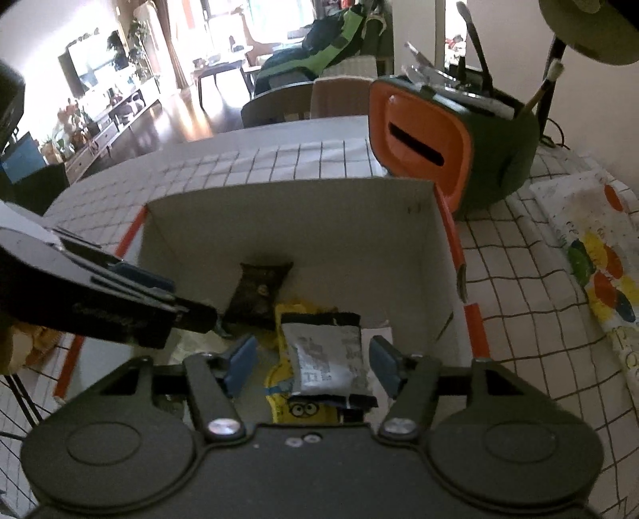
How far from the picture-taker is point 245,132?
56.4cm

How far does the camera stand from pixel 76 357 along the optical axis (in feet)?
0.541

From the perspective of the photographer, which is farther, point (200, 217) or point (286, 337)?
point (200, 217)

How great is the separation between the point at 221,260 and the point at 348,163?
0.828 ft

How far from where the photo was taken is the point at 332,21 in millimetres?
1456

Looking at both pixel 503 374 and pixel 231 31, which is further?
pixel 231 31

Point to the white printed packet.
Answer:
(328, 355)

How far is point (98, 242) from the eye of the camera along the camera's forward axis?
41.6 cm

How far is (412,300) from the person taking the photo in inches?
10.68

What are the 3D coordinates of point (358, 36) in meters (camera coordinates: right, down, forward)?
(0.278, -1.481, 1.420)

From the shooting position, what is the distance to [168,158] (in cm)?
55.3

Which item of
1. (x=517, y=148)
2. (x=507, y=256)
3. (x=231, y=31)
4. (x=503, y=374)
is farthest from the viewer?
(x=231, y=31)

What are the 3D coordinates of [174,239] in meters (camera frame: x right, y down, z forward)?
(-0.152, -0.035, 0.300)

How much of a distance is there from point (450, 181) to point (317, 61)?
5.294 ft

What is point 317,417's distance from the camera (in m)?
0.196

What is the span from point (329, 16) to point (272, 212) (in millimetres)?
2103

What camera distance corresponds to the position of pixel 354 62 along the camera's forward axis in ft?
4.901

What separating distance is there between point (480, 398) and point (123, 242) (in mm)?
281

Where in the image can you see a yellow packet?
(304, 403)
